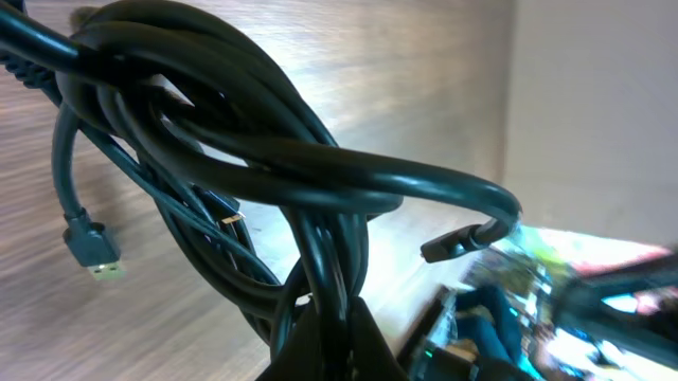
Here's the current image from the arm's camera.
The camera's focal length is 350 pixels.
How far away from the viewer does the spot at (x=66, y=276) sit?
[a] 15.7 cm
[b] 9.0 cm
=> a
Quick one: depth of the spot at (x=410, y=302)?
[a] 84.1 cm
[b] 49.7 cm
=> b
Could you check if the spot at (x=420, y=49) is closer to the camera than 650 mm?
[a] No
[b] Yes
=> b
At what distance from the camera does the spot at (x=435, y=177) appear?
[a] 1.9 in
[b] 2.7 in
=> b
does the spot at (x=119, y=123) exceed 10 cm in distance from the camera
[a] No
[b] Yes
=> a
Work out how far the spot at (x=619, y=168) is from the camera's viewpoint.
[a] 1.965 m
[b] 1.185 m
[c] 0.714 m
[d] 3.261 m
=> c
